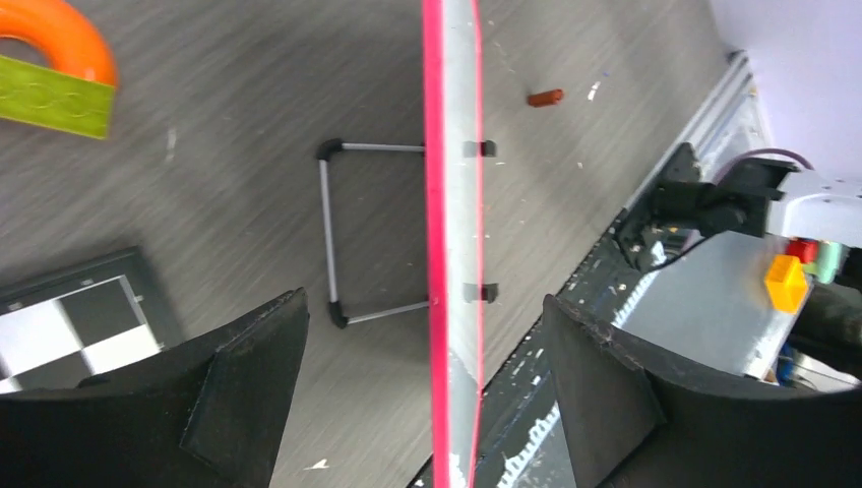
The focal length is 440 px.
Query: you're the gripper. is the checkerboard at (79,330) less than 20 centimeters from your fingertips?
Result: No.
